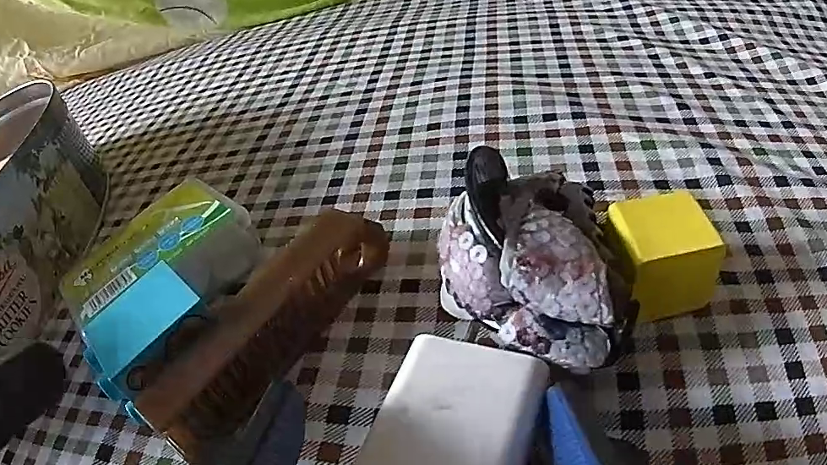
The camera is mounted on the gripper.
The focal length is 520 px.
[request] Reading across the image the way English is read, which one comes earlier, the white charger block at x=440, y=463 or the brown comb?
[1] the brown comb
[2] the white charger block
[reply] 1
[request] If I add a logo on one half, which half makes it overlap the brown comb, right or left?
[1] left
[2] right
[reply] 1
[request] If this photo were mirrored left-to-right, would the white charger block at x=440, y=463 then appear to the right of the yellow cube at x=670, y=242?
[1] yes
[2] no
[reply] 1
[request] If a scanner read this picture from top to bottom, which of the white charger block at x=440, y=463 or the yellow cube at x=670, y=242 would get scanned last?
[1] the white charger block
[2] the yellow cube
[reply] 1
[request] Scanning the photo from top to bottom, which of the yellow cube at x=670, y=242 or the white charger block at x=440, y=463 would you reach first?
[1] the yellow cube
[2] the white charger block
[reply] 1
